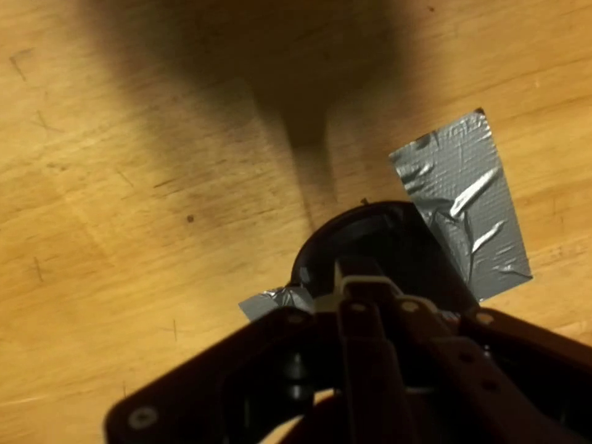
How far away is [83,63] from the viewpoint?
18.7 centimetres

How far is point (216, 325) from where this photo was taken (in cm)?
28.2

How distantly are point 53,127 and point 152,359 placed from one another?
0.534 ft

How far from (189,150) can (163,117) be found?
1.9 centimetres

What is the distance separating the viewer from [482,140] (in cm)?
22.9

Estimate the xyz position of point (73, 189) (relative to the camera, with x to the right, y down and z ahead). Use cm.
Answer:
(-11.0, -1.6, 22.0)

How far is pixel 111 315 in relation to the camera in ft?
0.882

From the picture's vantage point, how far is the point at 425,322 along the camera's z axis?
121mm

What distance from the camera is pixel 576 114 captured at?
0.741 feet

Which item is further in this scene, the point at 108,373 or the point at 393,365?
the point at 108,373

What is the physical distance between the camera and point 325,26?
0.624ft

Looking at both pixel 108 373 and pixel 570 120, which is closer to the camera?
pixel 570 120

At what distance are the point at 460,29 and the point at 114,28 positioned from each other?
0.473ft

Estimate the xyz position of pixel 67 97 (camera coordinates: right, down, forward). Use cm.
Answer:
(-10.0, -5.4, 19.4)

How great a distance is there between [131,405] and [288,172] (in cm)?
15.6

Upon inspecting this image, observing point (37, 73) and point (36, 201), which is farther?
point (36, 201)

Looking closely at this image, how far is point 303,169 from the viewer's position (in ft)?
0.745
